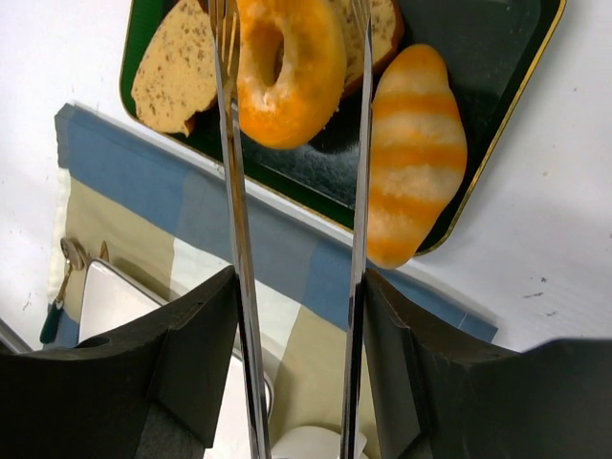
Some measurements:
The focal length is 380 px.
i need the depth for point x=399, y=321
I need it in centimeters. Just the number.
9.0
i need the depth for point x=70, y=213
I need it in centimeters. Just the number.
43.1
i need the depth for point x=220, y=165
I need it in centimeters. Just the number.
32.4
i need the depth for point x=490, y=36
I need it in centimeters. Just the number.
21.4
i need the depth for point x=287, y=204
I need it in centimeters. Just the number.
29.5
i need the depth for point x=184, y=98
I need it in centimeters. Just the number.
29.8
